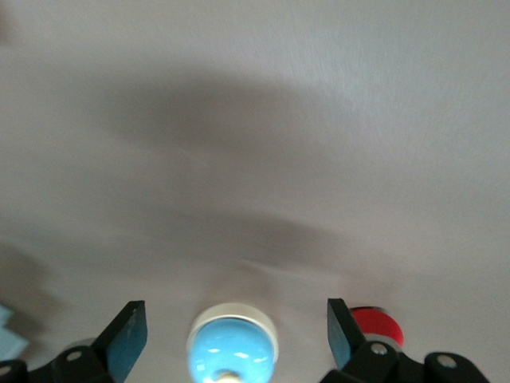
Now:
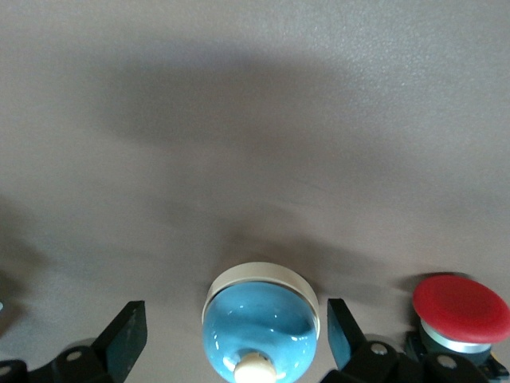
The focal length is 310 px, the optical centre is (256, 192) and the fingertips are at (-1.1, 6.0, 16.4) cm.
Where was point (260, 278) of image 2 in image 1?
[234, 316]
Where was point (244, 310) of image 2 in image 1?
[222, 340]
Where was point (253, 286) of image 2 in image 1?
[229, 322]
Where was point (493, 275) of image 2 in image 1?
[398, 308]
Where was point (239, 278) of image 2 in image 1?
[220, 315]
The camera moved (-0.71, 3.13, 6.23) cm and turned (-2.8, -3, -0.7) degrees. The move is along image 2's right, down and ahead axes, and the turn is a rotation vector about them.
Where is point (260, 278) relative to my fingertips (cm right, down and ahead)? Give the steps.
Match in image 1: (234, 316)
Lens distortion: small
Without the rotation = (234, 316) rotated by (2.8, 3, 0.7) degrees = (249, 298)
Disparity in y = 298 - 278 = 20 px
Pixels from centre = 298 - 192 = 106 px
Depth = (focal length * move down - pixels from centre * move ahead) / disparity = (310 * 3.13 - 106 * 6.23) / 20 = (970.3 - 660.38) / 20 = 309.92 / 20 = 15.5 cm
Right of the camera = (x - centre x) * depth / focal length = (260 - 256) * 15.5 / 310 = 0.2 cm
Down from the camera = (y - centre y) * depth / focal length = (278 - 192) * 15.5 / 310 = 4.3 cm
From the fingertips = (right, down, depth) - fingertips = (0.2, 4.3, 15.5) - (-1.1, 6.0, 16.4) = (1.3, -1.7, -0.9) cm
Is that point where the fingertips would close? maybe
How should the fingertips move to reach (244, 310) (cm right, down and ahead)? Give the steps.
Match in image 1: (222, 340)
Lens distortion: small, but the shift is too small to rely on once the turn is undone
Depth ≈ 13.8 cm
Right of the camera = (x - centre x) * depth / focal length = (244 - 256) * 13.8 / 310 = -0.5 cm
Down from the camera = (y - centre y) * depth / focal length = (310 - 192) * 13.8 / 310 = 5.3 cm
From the fingertips = (right, down, depth) - fingertips = (-0.5, 5.3, 13.8) - (-1.1, 6.0, 16.4) = (0.6, -0.7, -2.6) cm
Is that point where the fingertips would close? maybe
